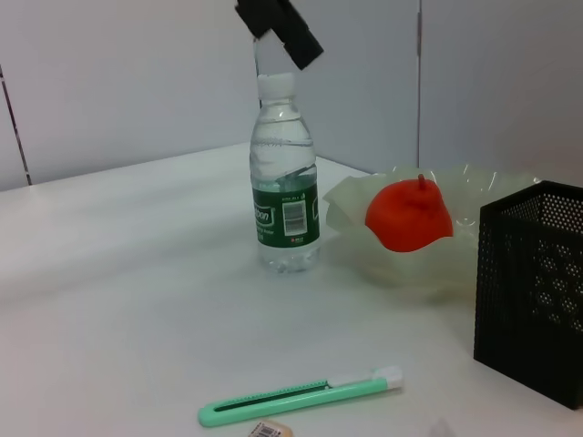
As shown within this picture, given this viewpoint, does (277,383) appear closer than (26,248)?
Yes

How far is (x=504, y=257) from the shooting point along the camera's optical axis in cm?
33.3

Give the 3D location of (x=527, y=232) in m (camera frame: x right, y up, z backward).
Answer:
(0.131, -0.007, -0.316)

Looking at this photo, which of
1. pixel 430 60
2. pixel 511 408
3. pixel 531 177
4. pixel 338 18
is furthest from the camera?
pixel 338 18

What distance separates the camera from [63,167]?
0.882 meters

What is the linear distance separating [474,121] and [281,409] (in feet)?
1.328

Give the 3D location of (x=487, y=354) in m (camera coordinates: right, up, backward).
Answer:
(0.126, -0.089, -0.367)

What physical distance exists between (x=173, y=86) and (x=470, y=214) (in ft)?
1.861

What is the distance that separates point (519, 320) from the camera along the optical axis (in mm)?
338

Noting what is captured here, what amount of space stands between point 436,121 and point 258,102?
17.42 inches

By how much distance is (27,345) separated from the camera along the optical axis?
0.433 meters

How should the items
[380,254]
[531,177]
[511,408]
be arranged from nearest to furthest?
[511,408] < [380,254] < [531,177]

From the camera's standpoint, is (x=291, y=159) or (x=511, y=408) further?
(x=291, y=159)

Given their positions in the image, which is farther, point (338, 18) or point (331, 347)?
point (338, 18)

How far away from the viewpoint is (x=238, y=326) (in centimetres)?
43.8

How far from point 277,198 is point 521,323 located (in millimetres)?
226

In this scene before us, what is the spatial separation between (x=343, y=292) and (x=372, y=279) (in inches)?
1.37

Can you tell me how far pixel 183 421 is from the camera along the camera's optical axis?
0.341 metres

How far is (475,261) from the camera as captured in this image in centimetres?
43.0

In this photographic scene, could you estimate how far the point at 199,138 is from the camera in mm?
980

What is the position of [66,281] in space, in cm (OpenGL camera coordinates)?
(-22.2, -6.0, -53.3)

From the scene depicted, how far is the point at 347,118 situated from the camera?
802mm

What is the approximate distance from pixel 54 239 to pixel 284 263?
0.967 feet
